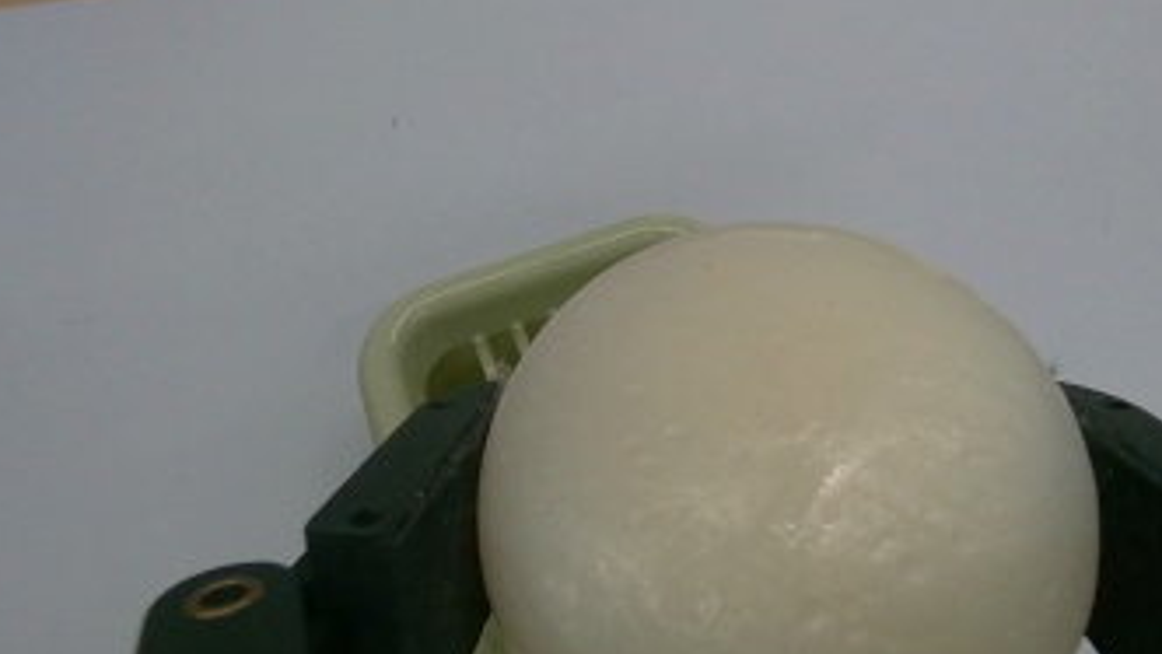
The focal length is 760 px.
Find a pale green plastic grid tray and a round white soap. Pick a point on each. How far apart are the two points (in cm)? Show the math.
Pale green plastic grid tray: pixel (446, 340), depth ≈ 16.1 cm
Round white soap: pixel (792, 505), depth ≈ 6.7 cm
Offset in the image plane ≈ 6.4 cm
Depth offset = 16.1 − 6.7 = 9.4 cm
Distance = √(offset in the image plane² + depth offset²) = √(6.4² + 9.4²) = 11.4 cm
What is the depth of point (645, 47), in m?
0.25
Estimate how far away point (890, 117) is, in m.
0.24
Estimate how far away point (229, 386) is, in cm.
18.1
